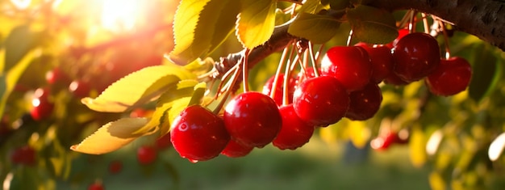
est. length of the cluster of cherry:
12.7 cm.
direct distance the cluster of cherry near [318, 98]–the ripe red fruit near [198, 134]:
5.1 cm.
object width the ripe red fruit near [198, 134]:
2.4 cm.
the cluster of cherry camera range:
39.5 cm.
